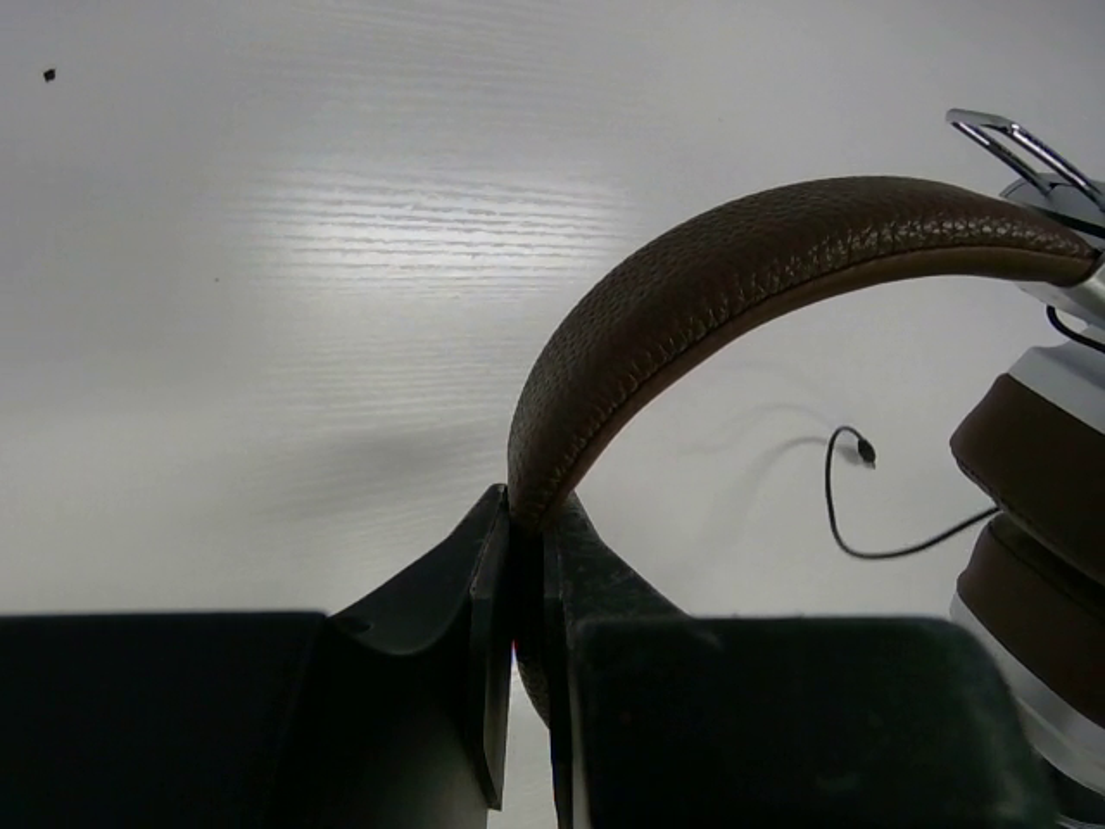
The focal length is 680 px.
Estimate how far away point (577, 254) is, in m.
0.318
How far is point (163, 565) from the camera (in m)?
0.243
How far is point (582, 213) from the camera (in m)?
0.319
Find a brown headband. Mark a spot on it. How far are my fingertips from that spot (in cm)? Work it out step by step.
Where the fingertips would meet: pixel (530, 497), depth ≈ 14.9 cm
Brown headband: pixel (777, 251), depth ≈ 10.0 cm
Forward = object depth - fingertip depth = 10.0 - 14.9 = -4.9 cm
Right of the fingertips ≈ 3.9 cm
Down from the fingertips ≈ -4.2 cm
Total distance = √(forward² + right² + down²) = √((-4.9)² + 3.9² + (-4.2)²) = 7.5 cm
